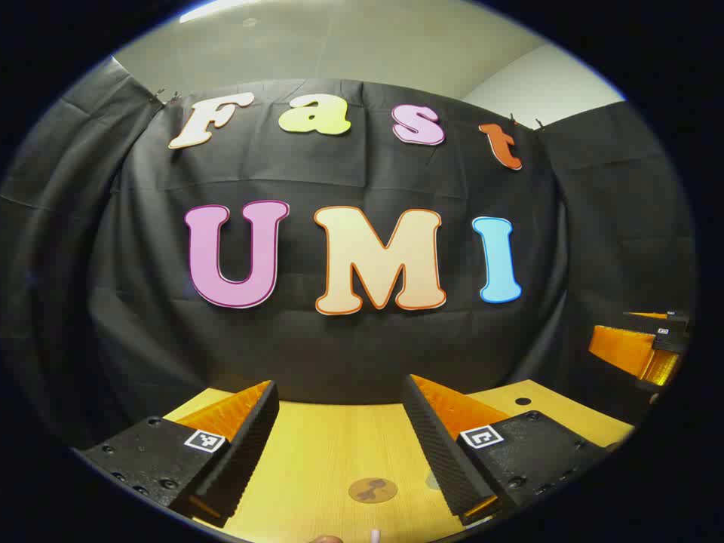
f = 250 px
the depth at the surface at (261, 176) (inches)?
22.6 inches
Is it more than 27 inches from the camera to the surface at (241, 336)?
no
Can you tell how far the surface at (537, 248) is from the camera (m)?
0.674 metres
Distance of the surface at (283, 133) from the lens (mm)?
588 millimetres
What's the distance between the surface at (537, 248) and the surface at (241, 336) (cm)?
97.5 centimetres
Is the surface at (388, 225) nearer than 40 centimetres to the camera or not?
no
